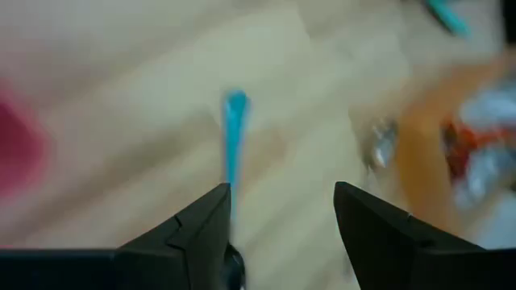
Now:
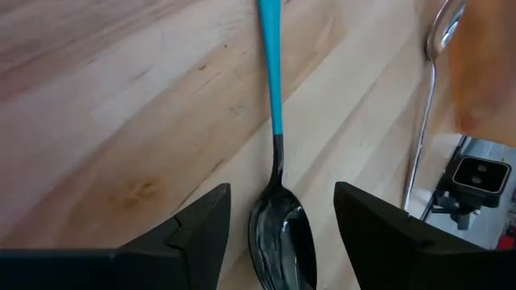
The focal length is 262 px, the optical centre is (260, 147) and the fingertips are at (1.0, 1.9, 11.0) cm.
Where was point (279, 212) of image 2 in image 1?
[227, 263]
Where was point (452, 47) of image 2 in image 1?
[395, 158]
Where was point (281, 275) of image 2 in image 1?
out of view
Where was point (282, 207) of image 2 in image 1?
[230, 260]
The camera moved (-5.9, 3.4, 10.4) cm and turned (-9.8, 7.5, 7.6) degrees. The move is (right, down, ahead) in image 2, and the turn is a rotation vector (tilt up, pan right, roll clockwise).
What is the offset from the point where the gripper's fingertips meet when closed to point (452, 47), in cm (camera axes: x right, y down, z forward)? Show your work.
Match in image 1: (395, 158)
Lens distortion: small
Corrected for the turn = (395, 158) rotated by (9.8, -7.5, -7.6) degrees = (353, 99)
Shift in x = 353 - 452 = -99 px
Pixels from centre = 353 - 260 = 93 px
Depth = (focal length · move right - pixels from centre · move ahead) / shift = (262 · (-5.9) - 93 · 10.4) / (-99) = (-1545.8 - 967.2) / (-99) = -2513 / (-99) = 25.4 cm
Right of the camera ≈ 18.9 cm
Down from the camera ≈ -9.9 cm
Offset = (right, down, depth) - fingertips = (18.9, -9.9, 25.4) - (1.0, 1.9, 11.0) = (17.9, -11.8, 14.4) cm
Is that point where the fingertips would close? no
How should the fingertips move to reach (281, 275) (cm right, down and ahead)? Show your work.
Match in image 1: out of view, so can't triangulate
Depth by eye ≈ 12.5 cm
Right of the camera = (x - centre x) · depth / focal length = (281 - 260) · 12.5 / 262 = 1.0 cm
Down from the camera = (y - centre y) · depth / focal length = (275 - 147) · 12.5 / 262 = 6.1 cm
Offset = (right, down, depth) - fingertips = (1.0, 6.1, 12.5) - (1.0, 1.9, 11.0) = (0.0, 4.2, 1.5) cm
Is that point where the fingertips would close? no
